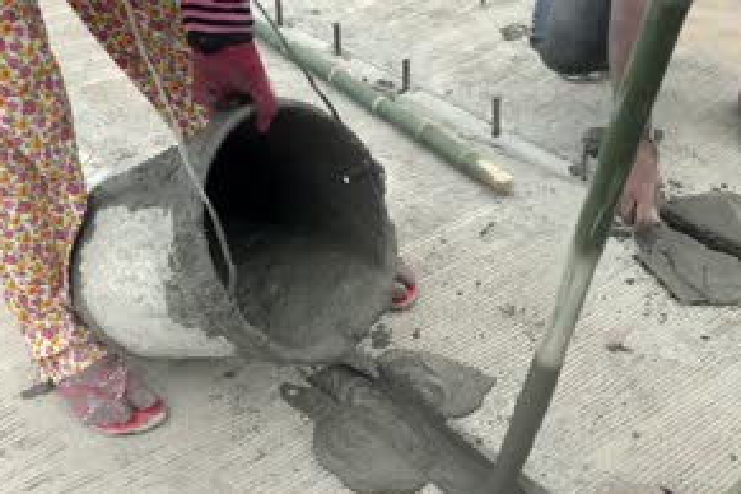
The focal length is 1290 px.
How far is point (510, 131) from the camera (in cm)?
223.7
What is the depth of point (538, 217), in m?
2.025
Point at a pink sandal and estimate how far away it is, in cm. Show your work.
Position in the image: (113, 401)
Opposite edges: (59, 383), (164, 418)
Size in pixels = sqrt((164 - 59)^2 + (418 - 383)^2) = 111 px
Physical size: about 14.1 cm
Depth = focal length * physical size / size in pixels = 1290 * 14.1 / 111 = 163.9 cm
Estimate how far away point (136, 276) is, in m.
1.519
